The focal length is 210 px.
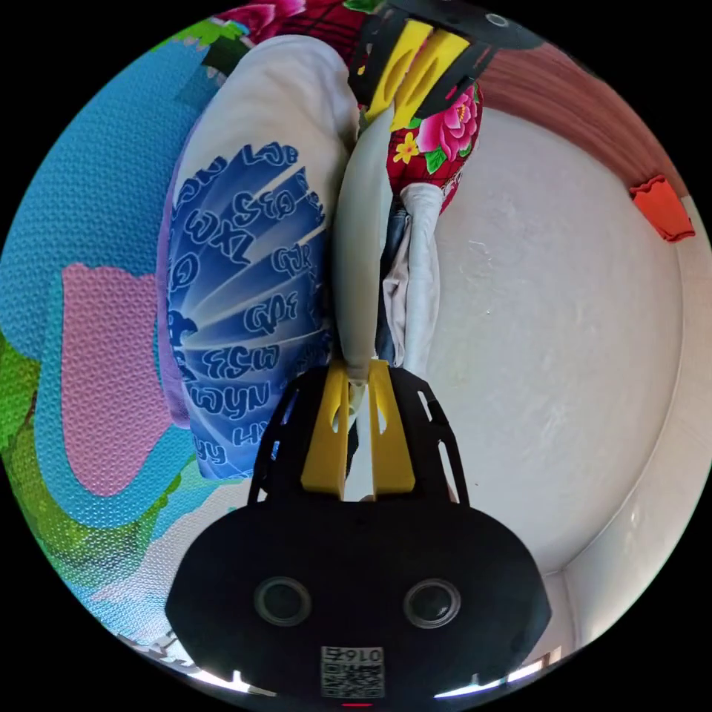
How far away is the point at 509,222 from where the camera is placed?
697 mm

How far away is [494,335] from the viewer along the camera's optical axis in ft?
2.793

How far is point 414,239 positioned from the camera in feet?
1.373

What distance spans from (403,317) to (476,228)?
0.714m

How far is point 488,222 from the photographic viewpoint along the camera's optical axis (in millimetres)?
728

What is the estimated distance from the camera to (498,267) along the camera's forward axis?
0.774 m

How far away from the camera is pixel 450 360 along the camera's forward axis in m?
0.937

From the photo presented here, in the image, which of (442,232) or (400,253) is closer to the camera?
(400,253)

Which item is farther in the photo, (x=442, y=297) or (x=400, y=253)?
(x=442, y=297)

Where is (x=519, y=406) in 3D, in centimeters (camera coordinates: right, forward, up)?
(84.4, 86.9, -22.9)

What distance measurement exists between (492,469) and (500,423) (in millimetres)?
310

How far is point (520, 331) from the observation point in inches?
31.75

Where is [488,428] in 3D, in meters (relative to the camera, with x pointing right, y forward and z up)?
(0.700, 0.944, -0.348)

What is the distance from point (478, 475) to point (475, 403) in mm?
486

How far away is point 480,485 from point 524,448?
1.150 feet

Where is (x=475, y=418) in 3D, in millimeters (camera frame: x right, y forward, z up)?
(616, 958, -291)

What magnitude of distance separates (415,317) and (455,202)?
74.5 cm

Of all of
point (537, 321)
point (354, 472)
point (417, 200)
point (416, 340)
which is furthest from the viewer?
point (354, 472)

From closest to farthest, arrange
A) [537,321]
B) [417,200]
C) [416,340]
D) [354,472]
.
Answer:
[417,200]
[416,340]
[537,321]
[354,472]

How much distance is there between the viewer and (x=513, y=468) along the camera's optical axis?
3.044 ft

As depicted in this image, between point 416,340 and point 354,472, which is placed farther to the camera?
point 354,472

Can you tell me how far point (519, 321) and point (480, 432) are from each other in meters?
0.595

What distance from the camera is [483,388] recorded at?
36.03 inches
